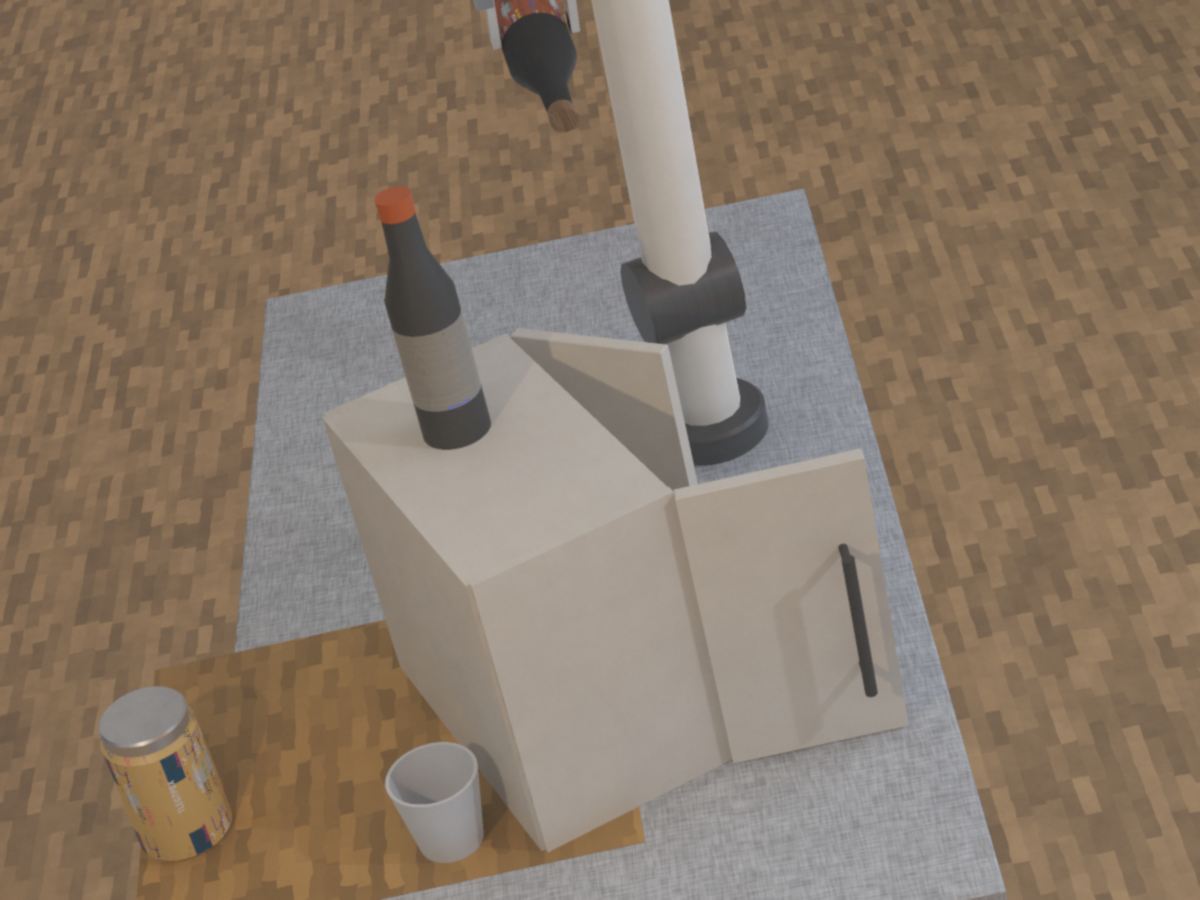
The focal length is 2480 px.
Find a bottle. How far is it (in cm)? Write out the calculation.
Position in the image: (430, 331)
Edges: (391, 327), (460, 307)
Apparent size = √((460 − 391)² + (327 − 307)²) = 72 px
Real size ≈ 5.9 cm
Depth = focal length × real size ÷ apparent size = 2480 × 5.9 ÷ 72 = 203.2 cm
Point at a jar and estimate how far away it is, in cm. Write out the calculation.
Position in the image: (164, 773)
Edges: (132, 692), (197, 855)
Apparent size = √((197 − 132)² + (855 − 692)²) = 175 px
Real size ≈ 15.4 cm
Depth = focal length × real size ÷ apparent size = 2480 × 15.4 ÷ 175 = 218.2 cm
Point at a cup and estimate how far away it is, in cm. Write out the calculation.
Position in the image: (439, 799)
Edges: (417, 747), (471, 853)
Apparent size = √((471 − 417)² + (853 − 747)²) = 119 px
Real size ≈ 10.1 cm
Depth = focal length × real size ÷ apparent size = 2480 × 10.1 ÷ 119 = 210.5 cm
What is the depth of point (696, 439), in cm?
249.9
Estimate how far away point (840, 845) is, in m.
2.037
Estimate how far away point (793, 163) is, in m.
4.817
